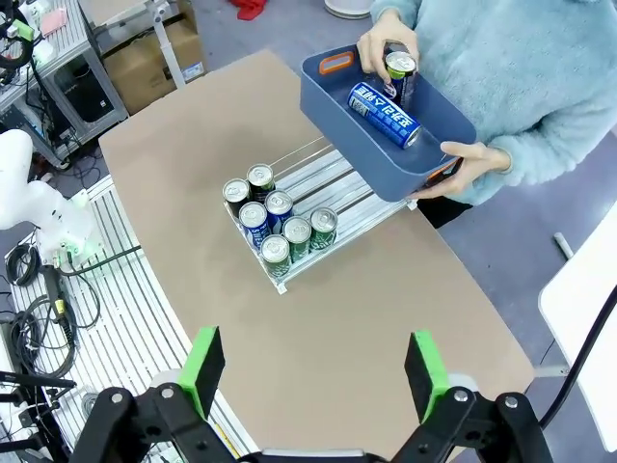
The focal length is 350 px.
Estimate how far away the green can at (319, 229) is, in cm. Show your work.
Actual size ≈ 4.3 cm
Endpoints: (311, 229), (335, 229)
Size in the image = 335 - 311 = 24 px
Depth = focal length × actual size / size in the image = 350 × 4.3 / 24 = 62.7 cm
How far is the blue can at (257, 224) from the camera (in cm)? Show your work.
Actual size ≈ 4.4 cm
Endpoints: (243, 227), (267, 223)
Size in the image = √((267 - 243)² + (227 - 223)²) = 24 px
Depth = focal length × actual size / size in the image = 350 × 4.4 / 24 = 64.2 cm
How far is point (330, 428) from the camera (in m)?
0.627
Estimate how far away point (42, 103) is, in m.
1.687
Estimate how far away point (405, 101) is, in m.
0.590
